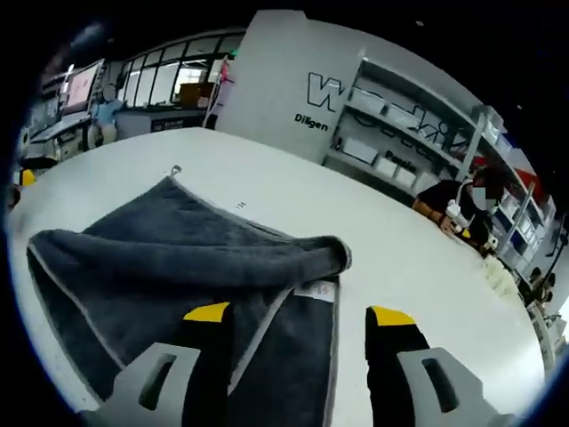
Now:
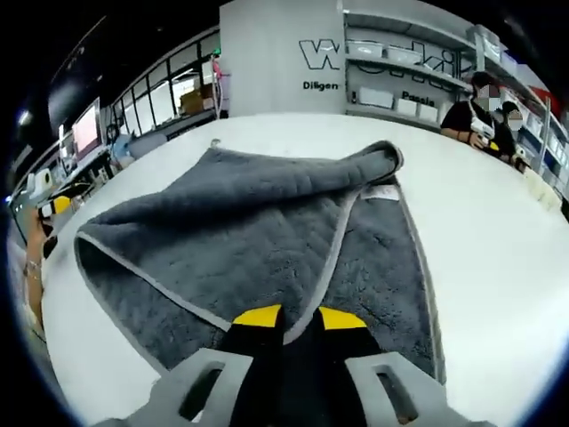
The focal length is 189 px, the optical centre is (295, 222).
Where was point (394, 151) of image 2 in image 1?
[342, 251]
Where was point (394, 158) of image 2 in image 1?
[340, 261]
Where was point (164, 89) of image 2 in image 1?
[172, 69]
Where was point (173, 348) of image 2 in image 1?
[109, 390]
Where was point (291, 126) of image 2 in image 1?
[262, 167]
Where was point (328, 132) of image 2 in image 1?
[295, 188]
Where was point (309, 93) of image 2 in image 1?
[298, 127]
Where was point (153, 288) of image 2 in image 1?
[90, 330]
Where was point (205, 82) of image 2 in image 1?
[209, 79]
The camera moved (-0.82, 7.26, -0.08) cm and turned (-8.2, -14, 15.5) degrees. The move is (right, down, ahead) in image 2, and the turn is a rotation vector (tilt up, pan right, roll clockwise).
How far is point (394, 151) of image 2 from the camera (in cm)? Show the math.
Same point in image 1: (342, 251)
Lens distortion: too large to triangulate
Estimated depth: about 20.6 cm
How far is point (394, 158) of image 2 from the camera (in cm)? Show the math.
Same point in image 1: (340, 261)
Lens distortion: too large to triangulate
Estimated depth: about 21.0 cm
